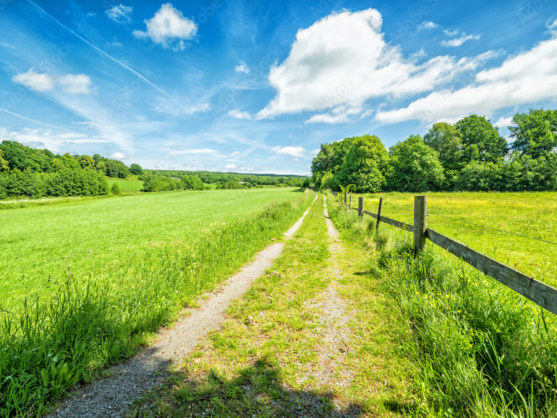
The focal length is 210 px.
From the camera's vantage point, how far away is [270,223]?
1341 centimetres

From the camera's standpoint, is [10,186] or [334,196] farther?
[10,186]

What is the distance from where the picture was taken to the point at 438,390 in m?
2.28

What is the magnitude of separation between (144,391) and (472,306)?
462cm

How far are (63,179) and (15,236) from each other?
69.1m

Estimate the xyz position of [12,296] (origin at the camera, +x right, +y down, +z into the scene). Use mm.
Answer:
(-7058, 2346, 5842)

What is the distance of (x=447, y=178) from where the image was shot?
51.0 m

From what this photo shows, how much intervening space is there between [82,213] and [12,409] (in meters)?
35.8

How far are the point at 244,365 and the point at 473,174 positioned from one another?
60.4m

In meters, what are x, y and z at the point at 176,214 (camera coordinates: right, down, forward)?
(-11.98, 0.67, 25.58)

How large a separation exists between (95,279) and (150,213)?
75.8ft

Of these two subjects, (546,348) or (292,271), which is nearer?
(546,348)

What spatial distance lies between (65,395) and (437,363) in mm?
4427

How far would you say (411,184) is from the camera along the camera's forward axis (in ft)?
167

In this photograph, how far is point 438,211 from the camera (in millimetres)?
18272

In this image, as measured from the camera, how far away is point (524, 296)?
2.37m

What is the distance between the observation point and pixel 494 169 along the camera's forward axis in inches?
1703

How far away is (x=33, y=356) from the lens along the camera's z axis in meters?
2.78

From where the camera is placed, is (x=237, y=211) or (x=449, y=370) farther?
(x=237, y=211)

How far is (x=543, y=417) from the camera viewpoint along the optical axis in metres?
1.85

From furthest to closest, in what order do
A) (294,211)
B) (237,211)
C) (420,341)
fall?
(237,211)
(294,211)
(420,341)

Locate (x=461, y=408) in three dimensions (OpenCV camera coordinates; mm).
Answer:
(1785, 1947, 2063)

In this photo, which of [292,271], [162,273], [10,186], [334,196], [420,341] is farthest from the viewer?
[10,186]
